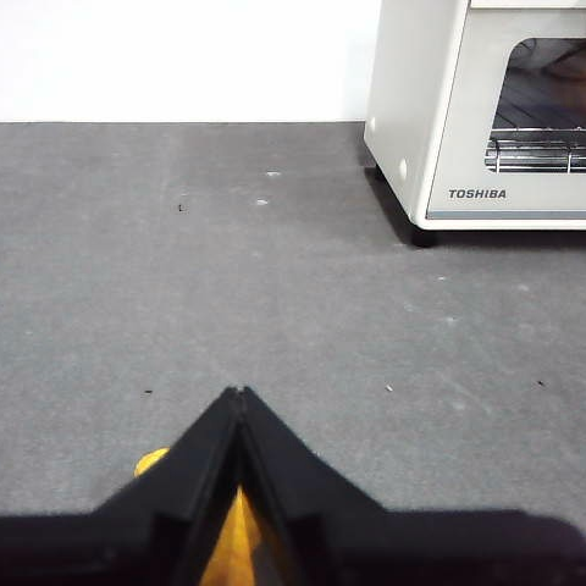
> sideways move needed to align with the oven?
Right 168 mm
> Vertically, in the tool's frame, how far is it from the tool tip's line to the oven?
Up 45 mm
